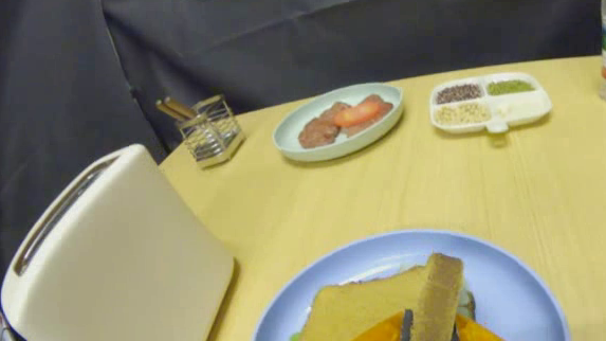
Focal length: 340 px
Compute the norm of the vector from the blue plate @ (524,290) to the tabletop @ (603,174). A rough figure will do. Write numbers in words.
eighteen centimetres
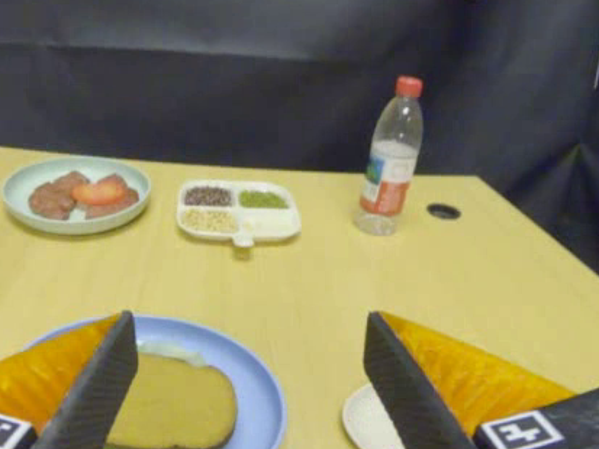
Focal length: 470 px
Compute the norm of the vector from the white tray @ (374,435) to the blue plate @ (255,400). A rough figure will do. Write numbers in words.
ten centimetres
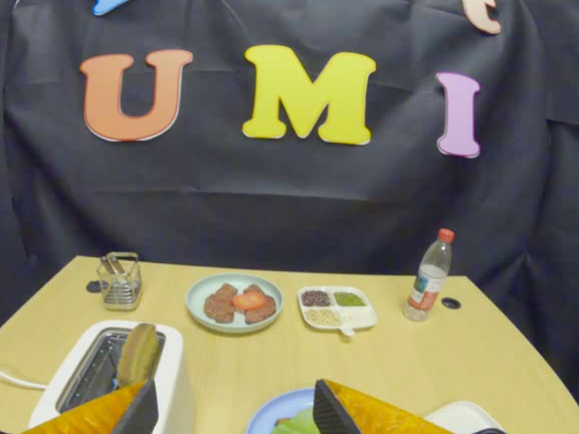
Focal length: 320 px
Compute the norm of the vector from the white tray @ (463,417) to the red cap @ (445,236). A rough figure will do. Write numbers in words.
forty centimetres
